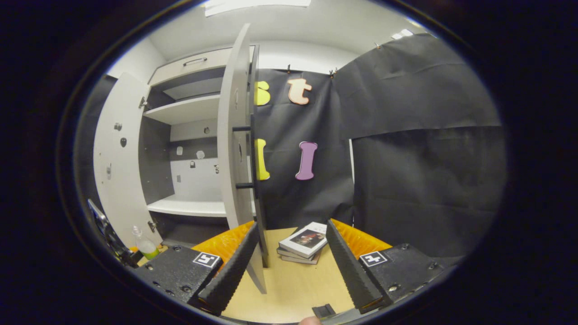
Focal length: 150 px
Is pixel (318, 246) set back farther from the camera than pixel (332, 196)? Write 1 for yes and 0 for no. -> 0
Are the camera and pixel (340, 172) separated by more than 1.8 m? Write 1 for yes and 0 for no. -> 0
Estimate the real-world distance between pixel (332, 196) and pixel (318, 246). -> Approx. 0.555 m
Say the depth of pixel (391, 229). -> Approx. 0.598 m
